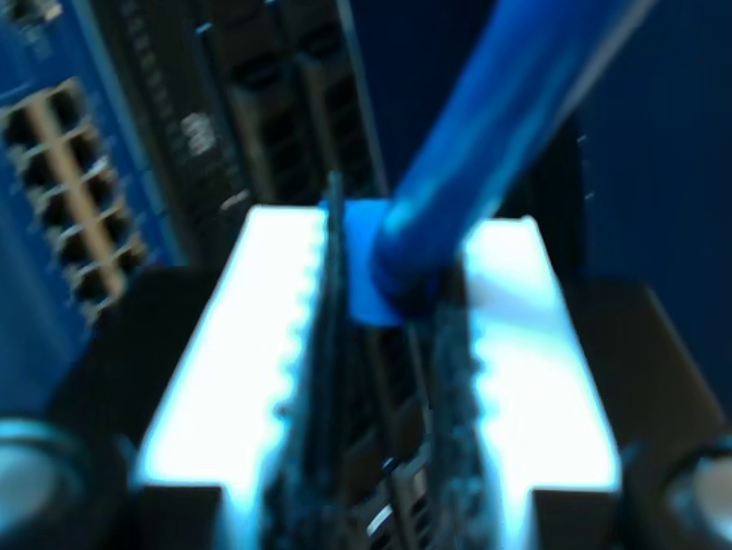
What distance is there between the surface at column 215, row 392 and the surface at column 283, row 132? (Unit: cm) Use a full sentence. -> As the crow flies, the surface at column 215, row 392 to the surface at column 283, row 132 is 24.1 cm.
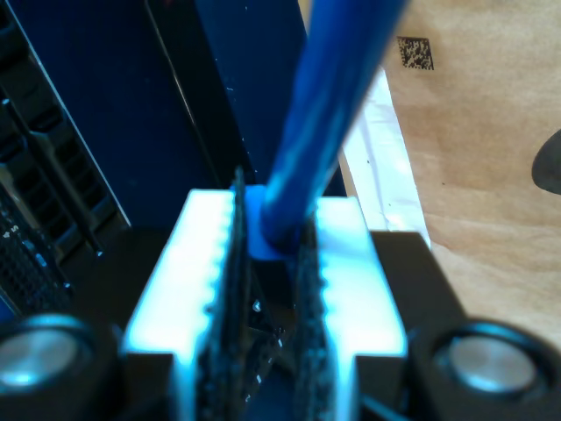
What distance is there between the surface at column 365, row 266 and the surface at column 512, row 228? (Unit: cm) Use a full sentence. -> As the crow flies, the surface at column 365, row 266 to the surface at column 512, row 228 is 28.4 cm.
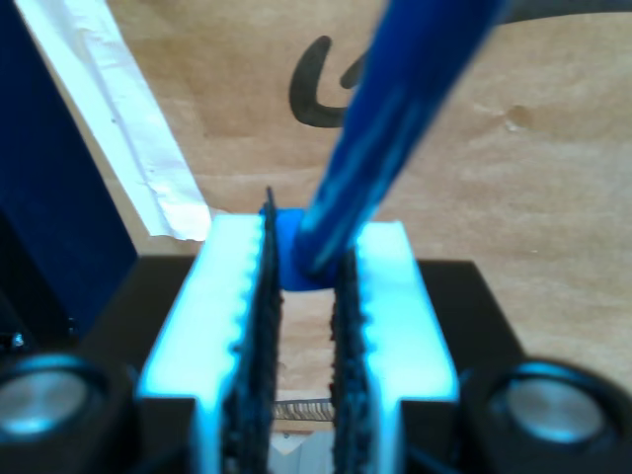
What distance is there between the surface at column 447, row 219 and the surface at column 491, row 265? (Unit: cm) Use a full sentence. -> As the crow flies, the surface at column 447, row 219 to the surface at column 491, row 265 is 4.4 cm.
